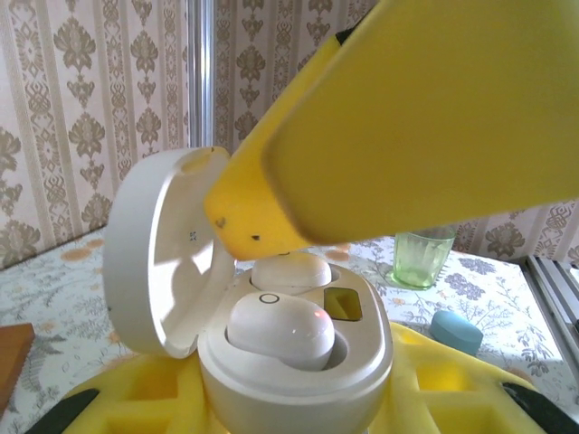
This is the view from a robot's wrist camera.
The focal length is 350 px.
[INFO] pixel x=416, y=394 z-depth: 0.06 m.
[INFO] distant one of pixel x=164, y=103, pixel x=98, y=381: Pixel x=164, y=103.
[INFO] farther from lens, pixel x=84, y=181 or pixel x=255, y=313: Pixel x=84, y=181.
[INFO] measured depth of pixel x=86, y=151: 0.58 m.
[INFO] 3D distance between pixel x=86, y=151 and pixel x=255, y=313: 0.62 m.
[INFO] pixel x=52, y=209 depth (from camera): 0.54 m.
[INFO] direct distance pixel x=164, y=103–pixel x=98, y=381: 0.75 m.
